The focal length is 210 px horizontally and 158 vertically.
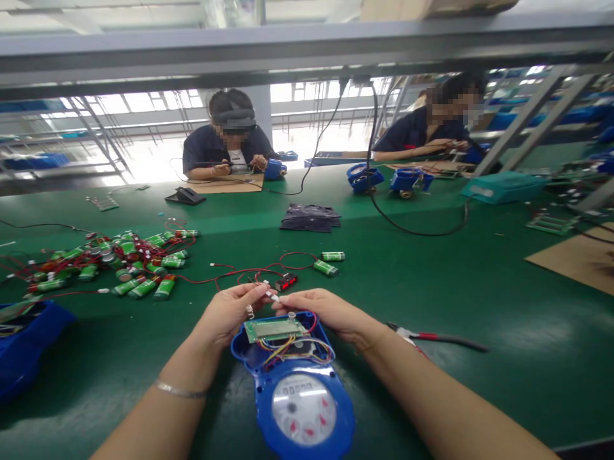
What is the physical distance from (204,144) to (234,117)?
28.4cm

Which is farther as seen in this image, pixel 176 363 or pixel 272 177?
pixel 272 177

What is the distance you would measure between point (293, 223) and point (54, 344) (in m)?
0.571

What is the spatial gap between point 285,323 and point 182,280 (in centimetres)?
27.1

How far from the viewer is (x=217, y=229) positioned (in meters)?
0.587

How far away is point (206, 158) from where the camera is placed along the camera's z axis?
3.160 ft

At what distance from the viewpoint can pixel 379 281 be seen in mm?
440

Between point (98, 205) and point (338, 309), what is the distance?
98.5cm

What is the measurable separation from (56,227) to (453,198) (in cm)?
139.3

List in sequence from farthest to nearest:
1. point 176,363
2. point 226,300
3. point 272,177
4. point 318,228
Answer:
point 272,177
point 318,228
point 226,300
point 176,363

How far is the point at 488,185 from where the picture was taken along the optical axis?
0.795 m

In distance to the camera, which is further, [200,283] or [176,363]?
[200,283]

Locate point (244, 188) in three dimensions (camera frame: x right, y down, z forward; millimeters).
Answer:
(-277, -244, 867)

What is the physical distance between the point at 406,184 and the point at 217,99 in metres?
0.824

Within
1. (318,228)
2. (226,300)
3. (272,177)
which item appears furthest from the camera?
(272,177)

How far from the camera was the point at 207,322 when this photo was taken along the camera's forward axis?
24.0 centimetres

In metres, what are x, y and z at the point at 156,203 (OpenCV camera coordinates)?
(-0.614, -0.149, 0.737)

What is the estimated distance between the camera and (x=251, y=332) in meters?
0.219

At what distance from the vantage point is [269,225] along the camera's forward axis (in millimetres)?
621

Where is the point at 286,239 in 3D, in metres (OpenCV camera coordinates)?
(-0.057, 0.034, 0.557)

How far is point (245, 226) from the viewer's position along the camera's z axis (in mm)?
613

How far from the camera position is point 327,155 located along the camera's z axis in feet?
6.808
